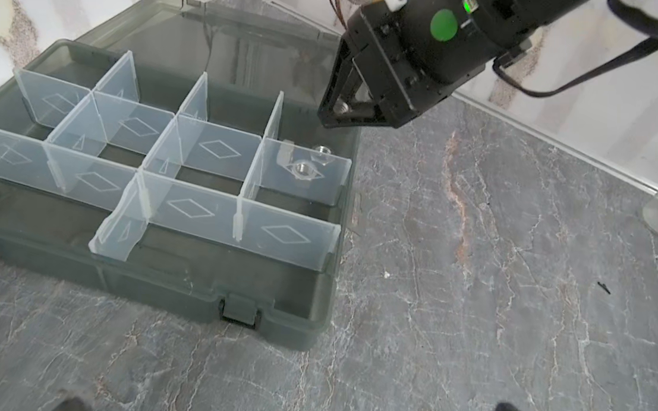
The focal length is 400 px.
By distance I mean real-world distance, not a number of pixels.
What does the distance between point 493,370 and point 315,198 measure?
0.178 meters

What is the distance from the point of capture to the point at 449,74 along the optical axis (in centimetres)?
23.5

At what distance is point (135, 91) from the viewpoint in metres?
0.370

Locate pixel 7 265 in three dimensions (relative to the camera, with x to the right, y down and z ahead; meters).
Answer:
(-0.229, 0.040, 0.261)

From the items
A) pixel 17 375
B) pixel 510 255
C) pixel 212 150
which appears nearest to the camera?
pixel 17 375

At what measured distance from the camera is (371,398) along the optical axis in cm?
26.7

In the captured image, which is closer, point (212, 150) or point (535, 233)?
point (212, 150)

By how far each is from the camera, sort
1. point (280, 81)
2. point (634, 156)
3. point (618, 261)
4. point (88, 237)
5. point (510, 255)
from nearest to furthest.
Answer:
point (88, 237)
point (510, 255)
point (618, 261)
point (280, 81)
point (634, 156)

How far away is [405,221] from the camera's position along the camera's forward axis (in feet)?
1.203

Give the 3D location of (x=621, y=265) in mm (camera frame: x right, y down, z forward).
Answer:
(260, 49, 391)

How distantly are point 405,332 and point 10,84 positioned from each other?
36.6cm

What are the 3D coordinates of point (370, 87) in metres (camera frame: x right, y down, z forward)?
(0.023, -0.066, 0.239)

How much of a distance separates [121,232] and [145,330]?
0.063m

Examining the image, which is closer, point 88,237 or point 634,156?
point 88,237

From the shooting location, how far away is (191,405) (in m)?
0.239

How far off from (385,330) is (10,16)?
18.24 inches

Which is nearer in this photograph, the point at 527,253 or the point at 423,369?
the point at 423,369

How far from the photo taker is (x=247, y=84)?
44.2cm

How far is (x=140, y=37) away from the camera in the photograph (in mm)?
449

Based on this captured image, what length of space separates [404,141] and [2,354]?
14.97 inches

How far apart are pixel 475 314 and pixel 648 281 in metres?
0.178

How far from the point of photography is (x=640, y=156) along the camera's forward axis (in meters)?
0.542

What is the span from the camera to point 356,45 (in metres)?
0.230
